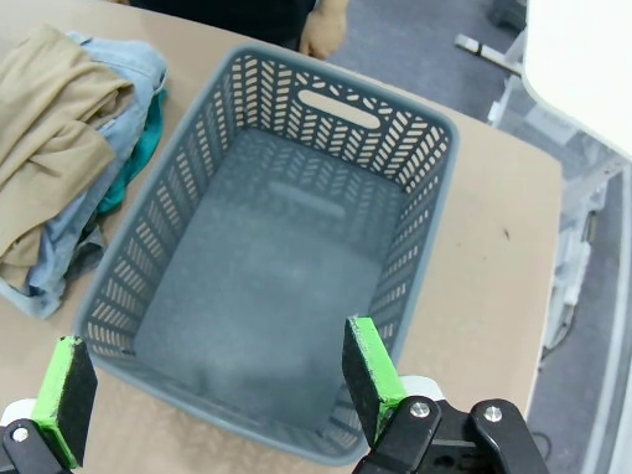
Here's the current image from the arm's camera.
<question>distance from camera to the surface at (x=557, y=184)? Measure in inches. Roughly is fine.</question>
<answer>The depth is 21 inches.</answer>
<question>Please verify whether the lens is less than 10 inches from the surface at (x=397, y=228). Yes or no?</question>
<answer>no</answer>
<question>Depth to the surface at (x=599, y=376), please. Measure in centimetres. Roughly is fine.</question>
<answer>Looks like 137 centimetres.</answer>
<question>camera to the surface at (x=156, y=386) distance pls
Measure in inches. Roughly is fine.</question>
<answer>Somewhere near 11 inches.</answer>
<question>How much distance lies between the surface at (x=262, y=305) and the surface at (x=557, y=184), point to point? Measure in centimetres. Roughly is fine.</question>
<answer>It's about 40 centimetres.</answer>
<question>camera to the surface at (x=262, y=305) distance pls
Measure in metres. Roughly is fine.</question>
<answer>That's 0.42 metres.</answer>
